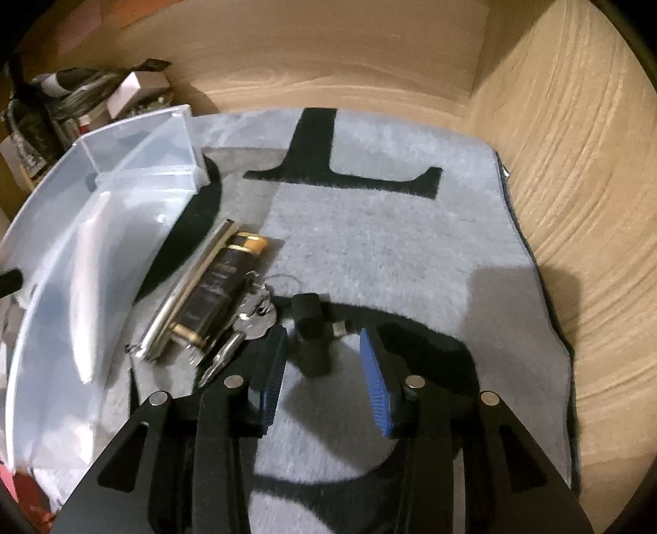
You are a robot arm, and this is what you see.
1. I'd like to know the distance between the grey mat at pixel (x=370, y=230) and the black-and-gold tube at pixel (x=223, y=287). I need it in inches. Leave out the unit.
4.1
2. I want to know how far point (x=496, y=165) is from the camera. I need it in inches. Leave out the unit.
7.4
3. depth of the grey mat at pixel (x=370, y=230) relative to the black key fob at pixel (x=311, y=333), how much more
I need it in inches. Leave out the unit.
1.6
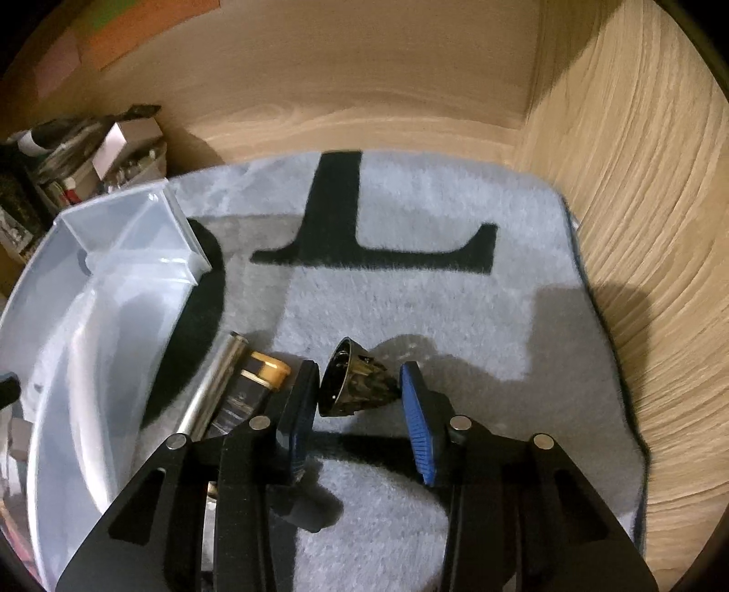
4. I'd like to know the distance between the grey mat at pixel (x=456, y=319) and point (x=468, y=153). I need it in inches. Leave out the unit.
9.0
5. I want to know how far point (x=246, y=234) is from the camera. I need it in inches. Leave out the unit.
7.9
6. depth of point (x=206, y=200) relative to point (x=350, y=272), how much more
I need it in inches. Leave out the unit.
2.0
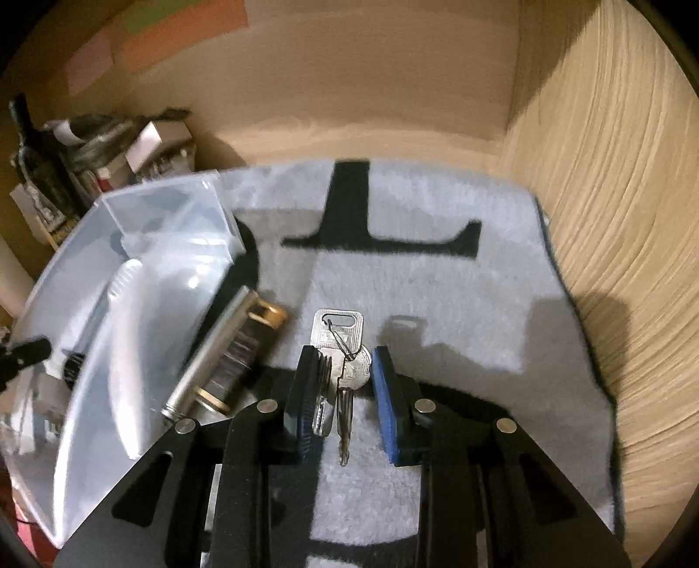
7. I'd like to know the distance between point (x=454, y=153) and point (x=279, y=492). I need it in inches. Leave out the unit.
15.3
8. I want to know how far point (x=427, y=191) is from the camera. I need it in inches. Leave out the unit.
9.8
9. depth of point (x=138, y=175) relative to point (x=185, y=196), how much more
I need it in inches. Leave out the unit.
3.6
